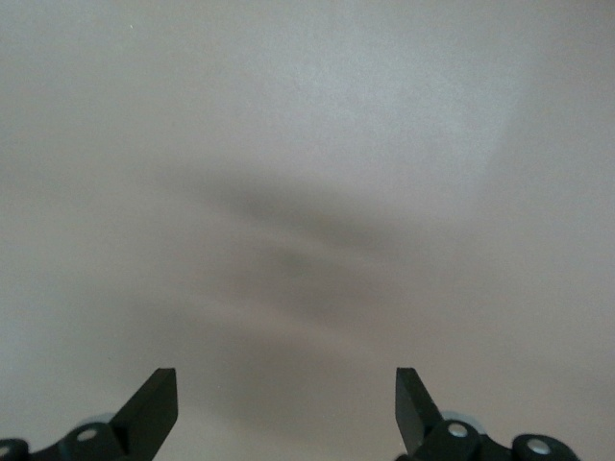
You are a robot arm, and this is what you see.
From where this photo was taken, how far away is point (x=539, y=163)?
About 14.6 inches

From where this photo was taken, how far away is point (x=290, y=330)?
About 16.9 inches

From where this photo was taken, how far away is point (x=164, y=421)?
About 5.5 inches

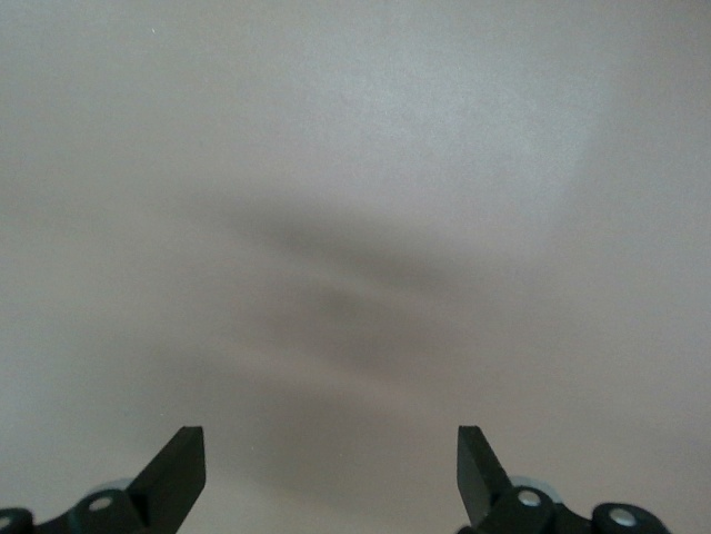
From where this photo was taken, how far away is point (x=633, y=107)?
About 14.0 inches

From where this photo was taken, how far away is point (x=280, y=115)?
About 14.8 inches

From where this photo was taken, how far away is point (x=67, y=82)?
About 15.0 inches

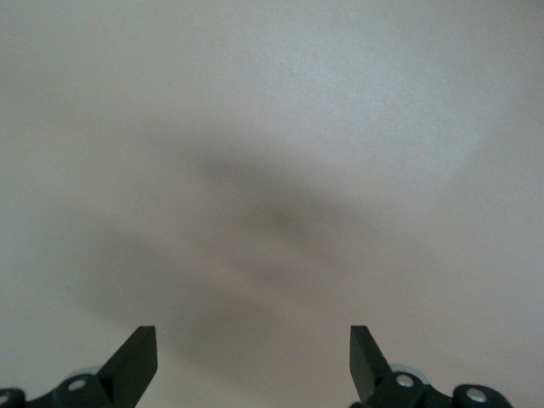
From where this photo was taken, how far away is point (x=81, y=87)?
About 14.5 inches

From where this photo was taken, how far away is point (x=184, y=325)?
About 16.8 inches

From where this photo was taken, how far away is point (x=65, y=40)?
About 14.1 inches

